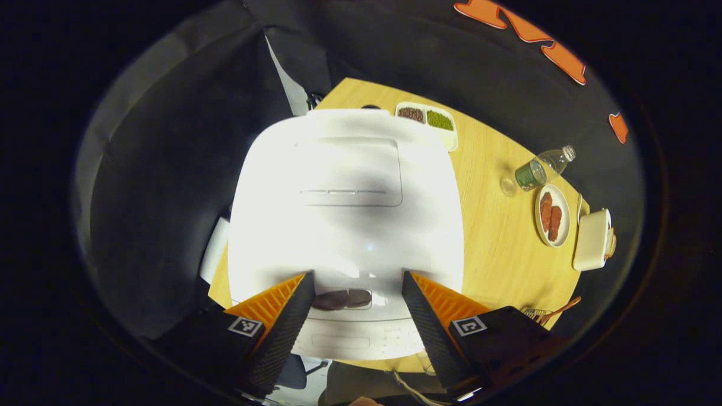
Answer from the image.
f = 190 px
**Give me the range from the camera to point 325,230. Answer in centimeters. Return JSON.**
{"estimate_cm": 15.7}

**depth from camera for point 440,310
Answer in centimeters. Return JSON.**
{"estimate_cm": 8.6}

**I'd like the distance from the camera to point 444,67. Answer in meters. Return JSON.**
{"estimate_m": 0.339}

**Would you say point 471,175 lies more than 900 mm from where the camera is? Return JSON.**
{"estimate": false}

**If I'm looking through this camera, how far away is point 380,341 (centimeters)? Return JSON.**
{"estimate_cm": 12.9}

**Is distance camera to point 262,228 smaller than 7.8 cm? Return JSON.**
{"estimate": false}

